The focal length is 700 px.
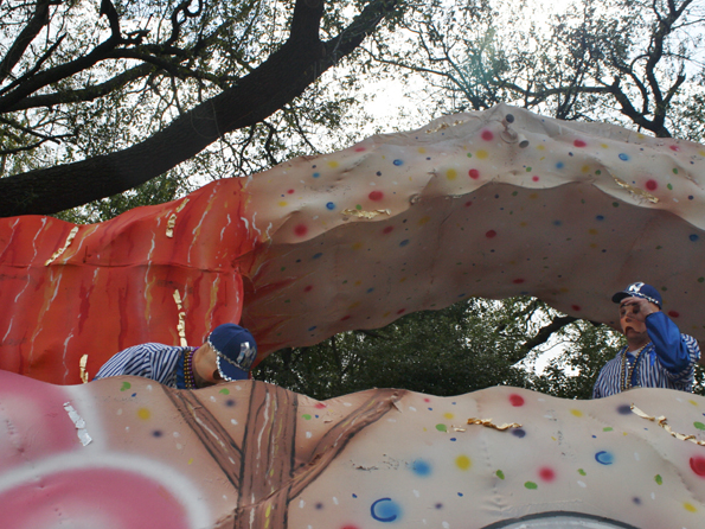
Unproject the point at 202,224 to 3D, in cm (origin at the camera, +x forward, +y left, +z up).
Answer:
(414, 89, 23)

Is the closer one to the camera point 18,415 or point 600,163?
point 18,415

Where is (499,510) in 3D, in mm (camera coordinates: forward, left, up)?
(2307, -484, -810)

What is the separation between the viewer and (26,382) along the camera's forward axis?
7.76 feet

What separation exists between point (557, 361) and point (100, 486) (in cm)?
691

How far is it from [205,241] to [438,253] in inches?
59.2

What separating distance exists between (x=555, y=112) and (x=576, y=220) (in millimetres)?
4312

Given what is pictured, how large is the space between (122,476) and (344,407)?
0.86 m

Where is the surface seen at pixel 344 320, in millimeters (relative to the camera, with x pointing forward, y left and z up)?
(4763, 57, -382)

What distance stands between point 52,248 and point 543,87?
5.91 m

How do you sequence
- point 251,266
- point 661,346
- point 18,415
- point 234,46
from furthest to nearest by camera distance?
point 234,46, point 251,266, point 661,346, point 18,415

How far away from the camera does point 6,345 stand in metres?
3.70

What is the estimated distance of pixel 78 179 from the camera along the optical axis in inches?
213

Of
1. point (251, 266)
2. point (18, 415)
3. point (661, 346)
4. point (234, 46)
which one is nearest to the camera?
point (18, 415)

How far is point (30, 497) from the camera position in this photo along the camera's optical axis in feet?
6.76

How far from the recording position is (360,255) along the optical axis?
14.1 feet

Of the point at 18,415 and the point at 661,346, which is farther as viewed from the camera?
the point at 661,346

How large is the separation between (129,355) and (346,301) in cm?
184

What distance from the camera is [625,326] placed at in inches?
142

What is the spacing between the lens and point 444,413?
8.71 ft

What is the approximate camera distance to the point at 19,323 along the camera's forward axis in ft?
12.4

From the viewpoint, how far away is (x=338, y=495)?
7.49 feet

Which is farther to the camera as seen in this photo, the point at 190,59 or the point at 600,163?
the point at 190,59
